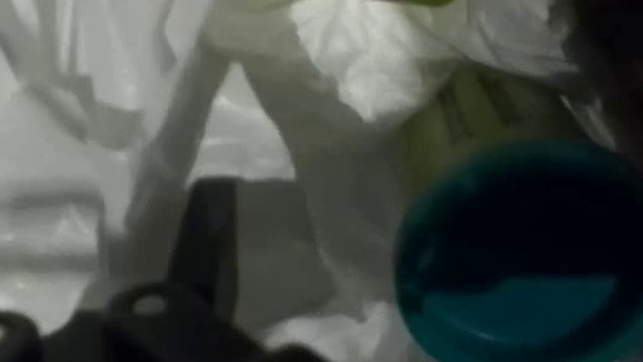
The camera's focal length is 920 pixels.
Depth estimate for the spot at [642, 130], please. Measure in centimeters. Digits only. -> 18.5
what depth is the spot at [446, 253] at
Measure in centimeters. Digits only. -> 16.6
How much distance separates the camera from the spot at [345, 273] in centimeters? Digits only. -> 19.8
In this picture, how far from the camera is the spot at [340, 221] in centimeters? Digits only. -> 19.9
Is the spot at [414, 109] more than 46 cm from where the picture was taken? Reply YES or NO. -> NO.
